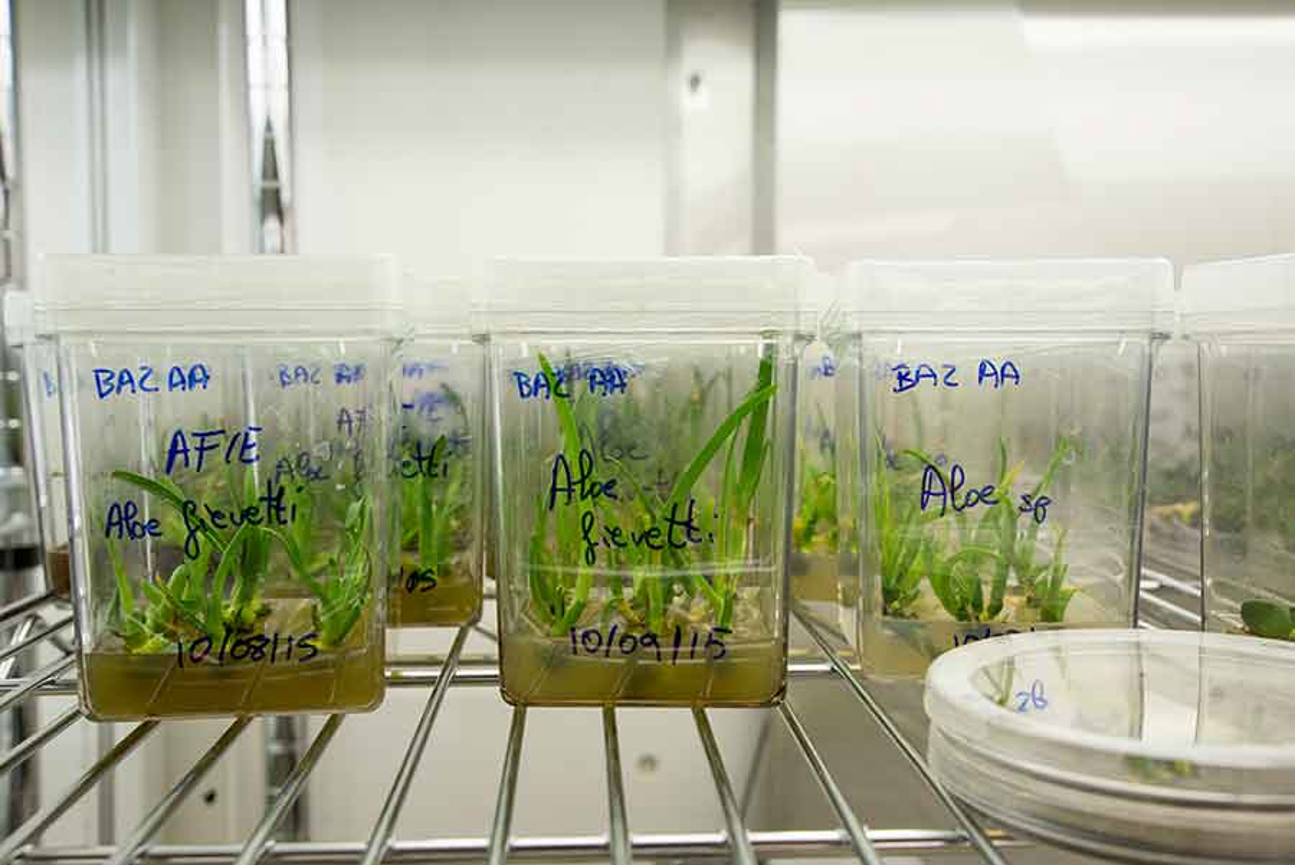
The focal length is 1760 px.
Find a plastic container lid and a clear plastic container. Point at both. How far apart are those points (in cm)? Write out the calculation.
Plastic container lid: pixel (216, 292), depth ~ 37.8 cm
Clear plastic container: pixel (226, 477), depth ~ 37.9 cm
Offset across the image ~ 4.0 cm
Depth offset = 37.9 - 37.8 = 0.1 cm
Straight-line distance = sqrt(offset across the image**2 + depth offset**2) = sqrt(4.0**2 + 0.1**2) = 4.0 cm
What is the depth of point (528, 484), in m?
0.391
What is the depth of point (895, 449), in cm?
40.6
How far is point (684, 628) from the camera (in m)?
0.385
